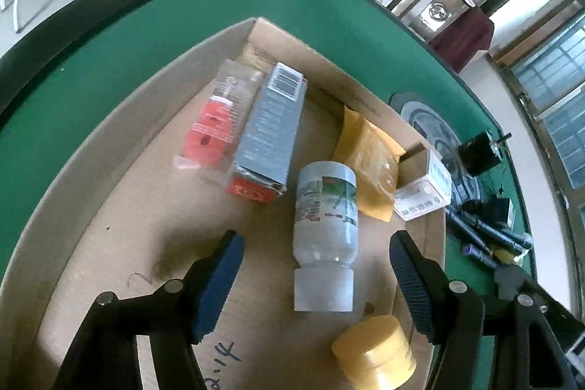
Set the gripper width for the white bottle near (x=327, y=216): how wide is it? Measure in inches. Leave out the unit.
1
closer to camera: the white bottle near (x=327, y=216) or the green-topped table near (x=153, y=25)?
white bottle
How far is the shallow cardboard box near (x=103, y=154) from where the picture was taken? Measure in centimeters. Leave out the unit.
7
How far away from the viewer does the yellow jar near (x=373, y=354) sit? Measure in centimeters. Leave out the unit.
9
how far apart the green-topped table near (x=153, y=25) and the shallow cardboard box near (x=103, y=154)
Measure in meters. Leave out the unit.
0.13
